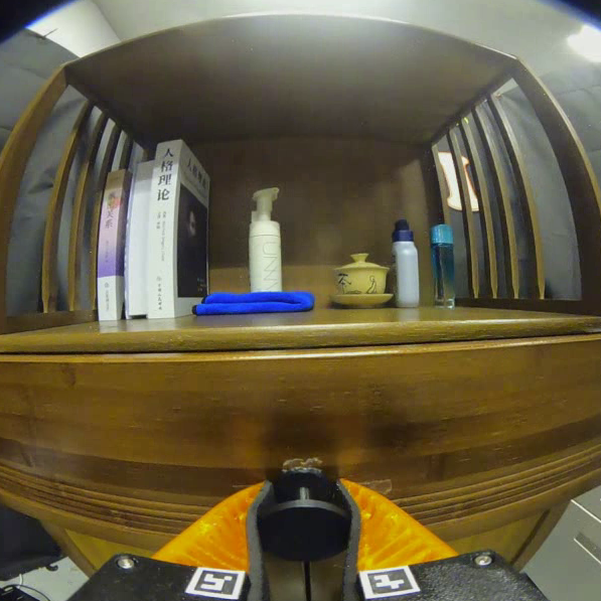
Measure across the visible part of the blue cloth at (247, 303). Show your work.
Physical size: about 14.5 cm
Endpoints: (195, 305), (314, 301)
Apparent size = sqrt((314 - 195)^2 + (305 - 301)^2) = 119 px
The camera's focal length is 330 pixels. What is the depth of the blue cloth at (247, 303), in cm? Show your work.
Distance from the camera = focal length * physical size / apparent size = 330 * 14.5 / 119 = 40.2 cm
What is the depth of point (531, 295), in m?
0.313
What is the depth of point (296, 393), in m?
0.150
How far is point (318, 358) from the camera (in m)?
0.149
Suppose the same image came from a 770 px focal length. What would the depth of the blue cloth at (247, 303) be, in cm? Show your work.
Distance from the camera = focal length * physical size / apparent size = 770 * 14.5 / 119 = 93.8 cm
